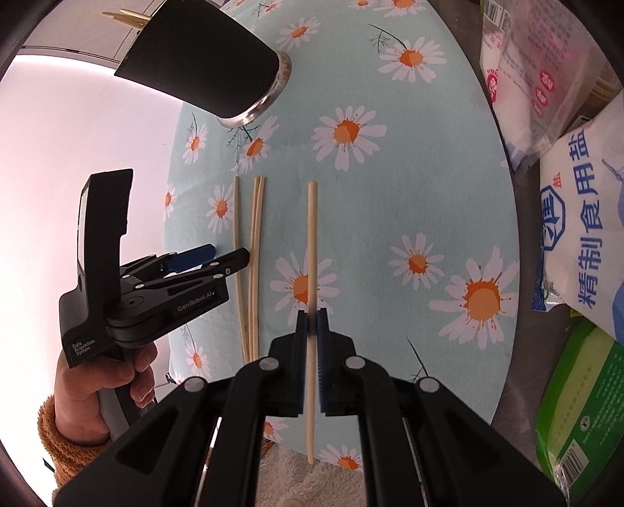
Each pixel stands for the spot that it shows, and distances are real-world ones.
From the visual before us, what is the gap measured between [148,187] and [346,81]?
145.2cm

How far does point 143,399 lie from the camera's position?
12.7 cm

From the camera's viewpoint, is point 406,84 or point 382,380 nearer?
point 382,380

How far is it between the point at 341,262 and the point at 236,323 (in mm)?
133

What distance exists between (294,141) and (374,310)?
0.521 ft

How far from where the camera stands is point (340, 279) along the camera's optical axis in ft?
0.586

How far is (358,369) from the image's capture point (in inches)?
2.63

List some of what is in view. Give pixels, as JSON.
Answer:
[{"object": "green package", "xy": [577, 406]}]

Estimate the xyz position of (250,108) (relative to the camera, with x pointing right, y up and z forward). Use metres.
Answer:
(-0.065, 0.163, 0.218)

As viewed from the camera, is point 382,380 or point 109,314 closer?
point 382,380

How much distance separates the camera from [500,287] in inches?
4.62

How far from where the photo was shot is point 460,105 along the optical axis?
0.124 meters

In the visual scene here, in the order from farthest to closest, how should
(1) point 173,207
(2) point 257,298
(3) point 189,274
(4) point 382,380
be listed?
(1) point 173,207 > (2) point 257,298 > (3) point 189,274 > (4) point 382,380

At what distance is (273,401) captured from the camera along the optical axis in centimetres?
5.9

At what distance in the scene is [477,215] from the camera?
0.126 meters

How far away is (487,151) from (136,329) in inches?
9.62

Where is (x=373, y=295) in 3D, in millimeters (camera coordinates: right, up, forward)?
(45, -26, 165)

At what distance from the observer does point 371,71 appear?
0.158 meters
